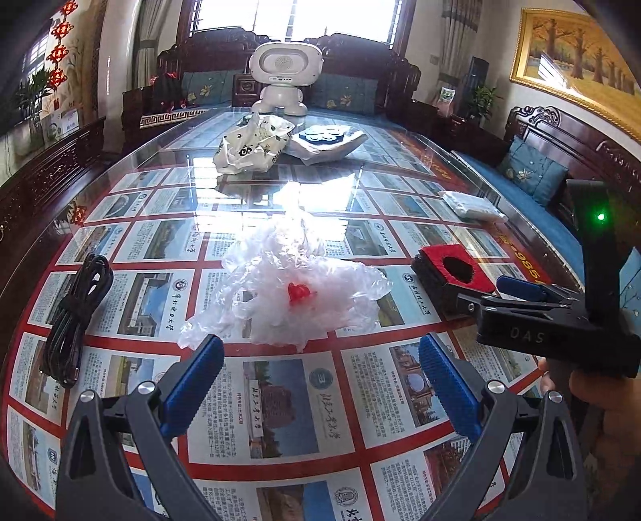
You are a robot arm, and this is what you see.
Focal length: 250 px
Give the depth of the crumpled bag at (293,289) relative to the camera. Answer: 4.7 inches
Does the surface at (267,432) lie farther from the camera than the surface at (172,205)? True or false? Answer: False
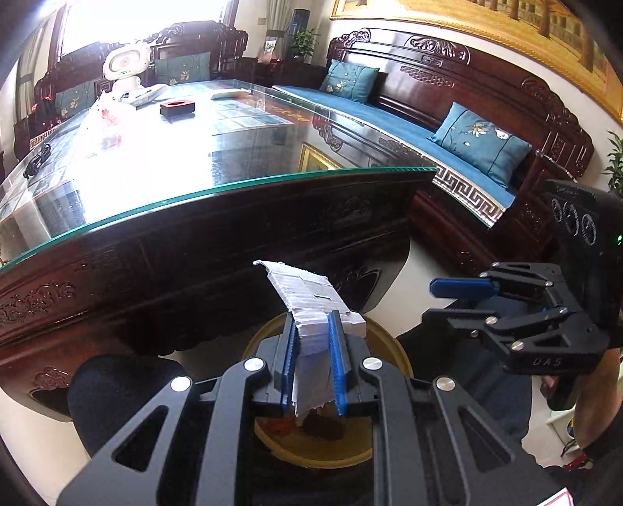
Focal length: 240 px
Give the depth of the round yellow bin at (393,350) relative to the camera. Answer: 15.5 inches
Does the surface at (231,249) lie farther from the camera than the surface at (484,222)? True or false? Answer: False
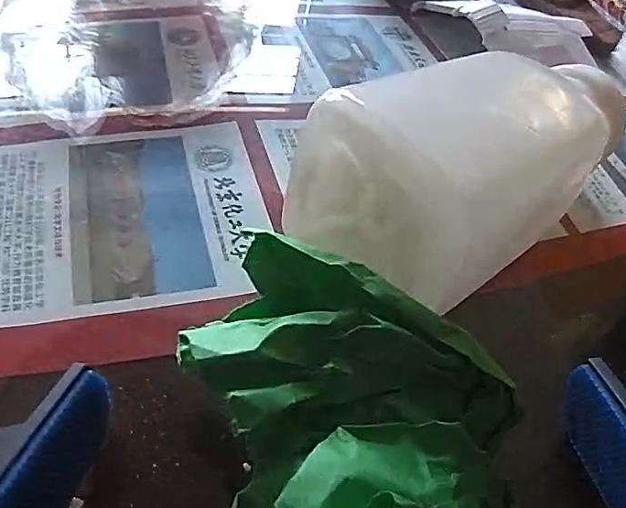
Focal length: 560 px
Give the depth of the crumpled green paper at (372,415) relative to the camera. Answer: 4.3 inches
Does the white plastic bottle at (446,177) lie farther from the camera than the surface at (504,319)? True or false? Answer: False
